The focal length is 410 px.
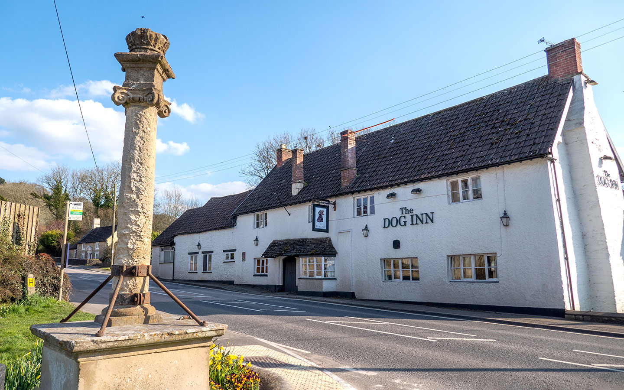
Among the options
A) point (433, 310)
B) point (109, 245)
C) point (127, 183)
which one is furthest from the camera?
point (109, 245)

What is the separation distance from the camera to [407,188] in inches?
758

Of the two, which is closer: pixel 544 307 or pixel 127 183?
pixel 127 183

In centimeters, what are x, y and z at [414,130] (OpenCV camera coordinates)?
(555, -350, 2244)

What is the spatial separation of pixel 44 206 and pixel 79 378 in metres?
55.3

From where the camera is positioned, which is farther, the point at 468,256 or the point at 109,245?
the point at 109,245

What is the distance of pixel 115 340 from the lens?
11.1 feet

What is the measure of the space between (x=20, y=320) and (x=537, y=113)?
1867 centimetres

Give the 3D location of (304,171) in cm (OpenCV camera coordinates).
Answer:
(-48, -156, 2767)

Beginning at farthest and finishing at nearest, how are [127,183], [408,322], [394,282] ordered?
[394,282] → [408,322] → [127,183]

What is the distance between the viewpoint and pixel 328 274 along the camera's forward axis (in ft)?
73.5

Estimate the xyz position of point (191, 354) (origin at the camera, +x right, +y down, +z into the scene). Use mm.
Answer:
(-1152, 1521, 3938)

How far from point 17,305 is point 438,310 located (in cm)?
1394

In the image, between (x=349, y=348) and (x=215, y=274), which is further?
(x=215, y=274)

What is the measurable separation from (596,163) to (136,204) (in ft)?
58.7

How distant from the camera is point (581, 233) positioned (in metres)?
15.8

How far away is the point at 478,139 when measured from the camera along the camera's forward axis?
59.2 feet

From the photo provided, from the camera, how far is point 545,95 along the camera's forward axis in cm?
1733

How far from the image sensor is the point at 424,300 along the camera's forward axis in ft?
59.1

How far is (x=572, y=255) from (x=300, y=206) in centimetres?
1436

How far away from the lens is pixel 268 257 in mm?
25844

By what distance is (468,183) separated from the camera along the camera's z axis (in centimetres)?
1723

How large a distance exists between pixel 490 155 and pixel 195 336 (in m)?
15.5
